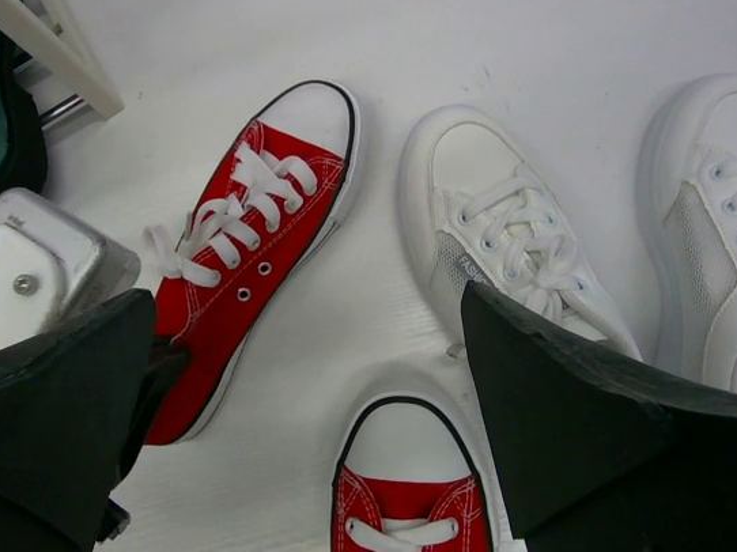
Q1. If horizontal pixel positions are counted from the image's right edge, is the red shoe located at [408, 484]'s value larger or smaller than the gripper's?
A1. smaller

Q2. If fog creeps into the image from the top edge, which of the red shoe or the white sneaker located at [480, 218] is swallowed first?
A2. the white sneaker

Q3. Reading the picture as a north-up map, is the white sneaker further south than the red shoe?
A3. no

